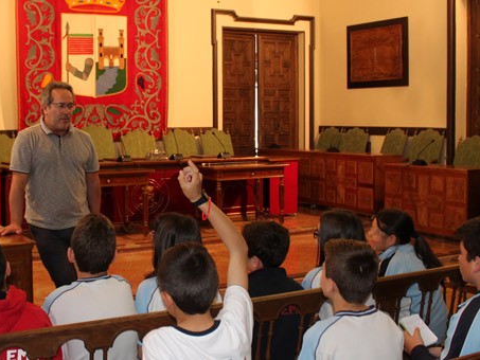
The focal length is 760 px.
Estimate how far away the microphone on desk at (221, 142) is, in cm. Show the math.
Edge pixels: (218, 129), (227, 157)
True size ≈ 39.3 cm
Apparent size = √((227 - 218)² + (157 - 129)²) = 29 px
Depth = focal length · true size / apparent size = 760 · 39.3 / 29 = 1029.9 cm
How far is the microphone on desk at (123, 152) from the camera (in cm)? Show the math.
Edge pixels: (117, 142), (128, 161)
True size ≈ 27.6 cm
Apparent size = √((128 - 117)² + (161 - 142)²) = 22 px
Depth = focal length · true size / apparent size = 760 · 27.6 / 22 = 953.5 cm
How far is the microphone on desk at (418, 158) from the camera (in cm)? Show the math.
Edge pixels: (434, 139), (418, 165)
True size ≈ 36.8 cm
Apparent size = √((434 - 418)² + (165 - 139)²) = 31 px
Depth = focal length · true size / apparent size = 760 · 36.8 / 31 = 902.2 cm
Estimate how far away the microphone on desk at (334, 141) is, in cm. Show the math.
Edge pixels: (335, 128), (333, 152)
True size ≈ 35.0 cm
Apparent size = √((335 - 333)² + (152 - 128)²) = 24 px
Depth = focal length · true size / apparent size = 760 · 35.0 / 24 = 1108.3 cm
